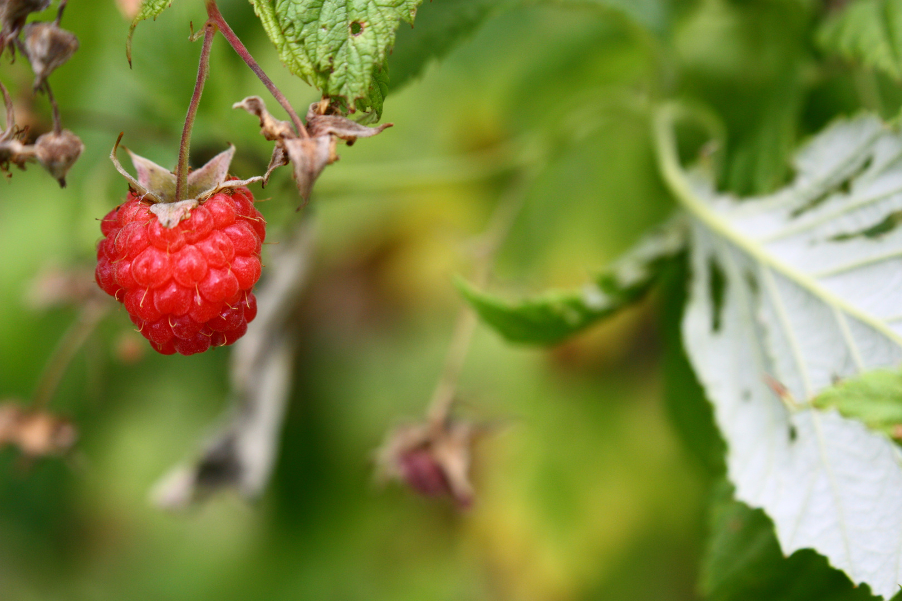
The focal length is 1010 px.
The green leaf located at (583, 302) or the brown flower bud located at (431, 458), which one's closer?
The green leaf is closest.
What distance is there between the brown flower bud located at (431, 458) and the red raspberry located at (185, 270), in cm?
That's roughly 5.7 cm.
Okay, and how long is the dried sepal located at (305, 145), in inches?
My estimate is 0.6 in.
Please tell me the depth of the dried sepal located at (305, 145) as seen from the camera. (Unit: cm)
8.9 cm, roughly.
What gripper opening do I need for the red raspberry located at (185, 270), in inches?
The red raspberry located at (185, 270): about 0.6 in.
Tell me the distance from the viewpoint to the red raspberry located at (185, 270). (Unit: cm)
It's roughly 9.6 cm from the lens.
